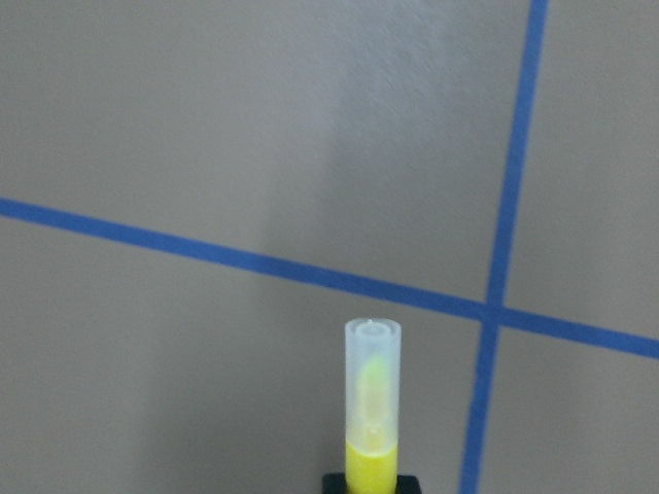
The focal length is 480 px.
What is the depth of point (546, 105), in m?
0.257
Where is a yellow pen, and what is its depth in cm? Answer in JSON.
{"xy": [372, 339], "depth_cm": 13.1}
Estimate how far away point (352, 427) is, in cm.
13.9
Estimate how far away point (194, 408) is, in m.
0.250
